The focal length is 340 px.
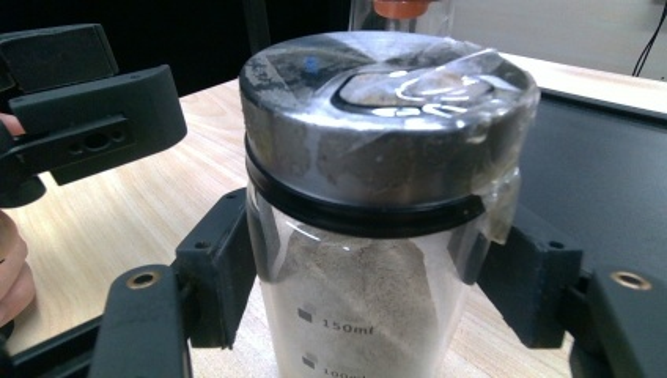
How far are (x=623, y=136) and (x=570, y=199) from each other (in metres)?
0.104

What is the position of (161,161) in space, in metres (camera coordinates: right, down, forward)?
(-0.131, -0.022, 0.262)

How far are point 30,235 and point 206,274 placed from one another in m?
0.203

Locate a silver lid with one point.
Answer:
(378, 101)

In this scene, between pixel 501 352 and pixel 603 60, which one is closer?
pixel 501 352

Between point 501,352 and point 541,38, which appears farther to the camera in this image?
point 541,38

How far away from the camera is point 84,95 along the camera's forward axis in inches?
3.45

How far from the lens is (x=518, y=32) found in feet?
4.610

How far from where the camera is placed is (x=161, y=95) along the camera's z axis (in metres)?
0.099

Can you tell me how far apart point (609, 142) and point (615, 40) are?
1.351 meters

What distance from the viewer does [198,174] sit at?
0.817 feet

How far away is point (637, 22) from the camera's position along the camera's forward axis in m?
1.167

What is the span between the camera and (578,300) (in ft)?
0.218

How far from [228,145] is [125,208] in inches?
3.58

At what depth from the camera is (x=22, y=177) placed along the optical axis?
86 millimetres

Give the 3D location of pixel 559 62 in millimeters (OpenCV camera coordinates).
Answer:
(903, -509, 1356)

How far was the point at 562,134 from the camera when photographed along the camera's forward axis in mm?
273

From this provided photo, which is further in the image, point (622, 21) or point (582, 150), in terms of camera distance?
point (622, 21)
